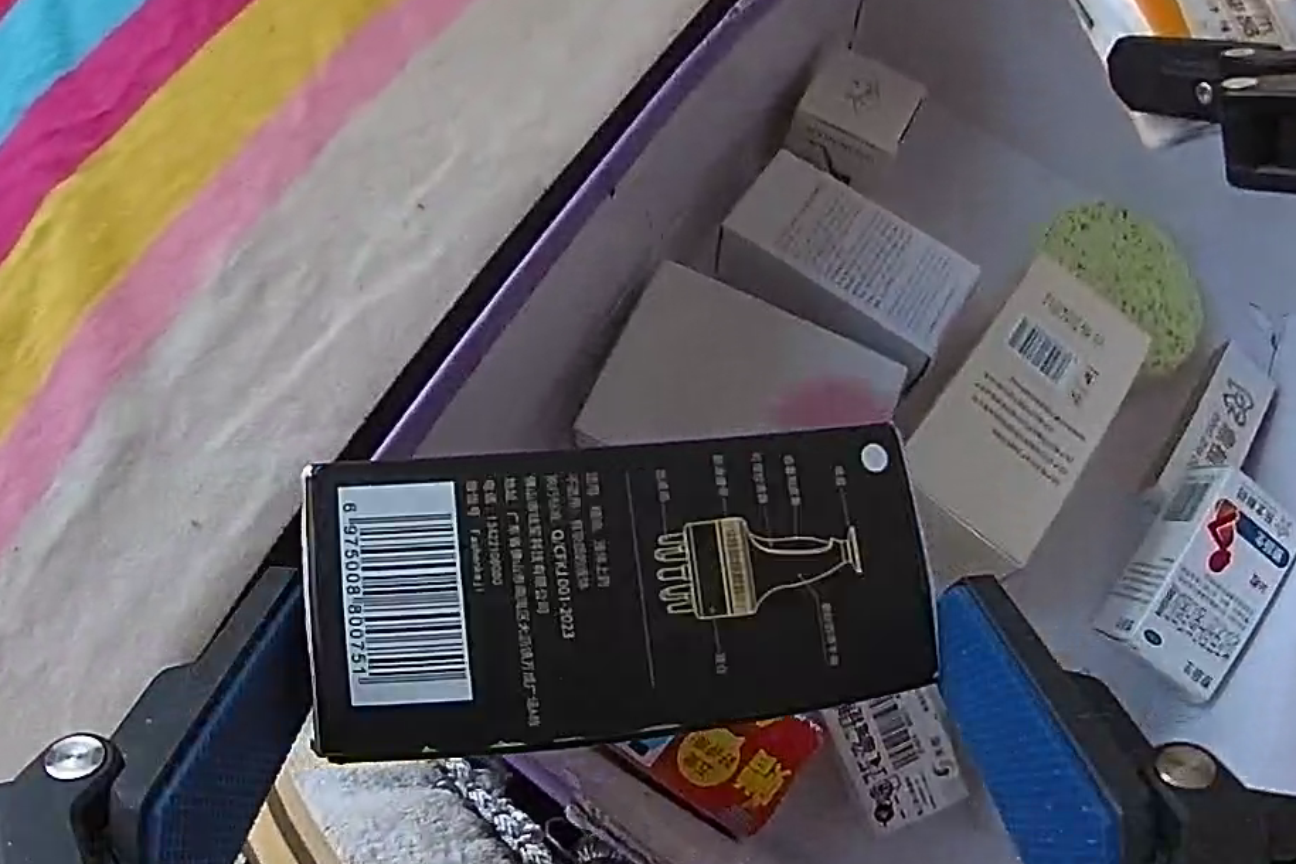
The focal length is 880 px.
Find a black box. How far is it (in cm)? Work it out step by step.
Position in the image: (560, 598)
Endpoints: (608, 447), (628, 737)
Size in pixels = √((628 - 608)² + (737 - 447)²) = 291 px
True size ≈ 3.7 cm
Distance = focal length × true size / size in pixels = 880 × 3.7 / 291 = 11.2 cm
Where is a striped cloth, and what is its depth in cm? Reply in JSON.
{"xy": [104, 29], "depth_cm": 24.1}
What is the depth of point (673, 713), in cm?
9.9
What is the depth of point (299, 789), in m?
0.145
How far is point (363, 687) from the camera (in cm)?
9.5
